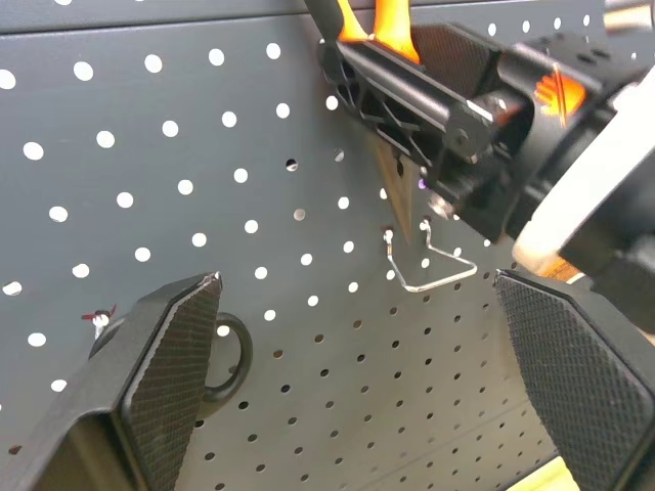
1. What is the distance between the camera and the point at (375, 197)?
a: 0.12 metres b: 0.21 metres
b: 0.21 metres
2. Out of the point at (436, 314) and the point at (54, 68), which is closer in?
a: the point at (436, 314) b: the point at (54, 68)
b: the point at (54, 68)
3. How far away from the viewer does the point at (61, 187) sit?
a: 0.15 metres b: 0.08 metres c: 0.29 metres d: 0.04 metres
a: 0.15 metres
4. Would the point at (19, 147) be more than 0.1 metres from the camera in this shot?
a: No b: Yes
b: Yes
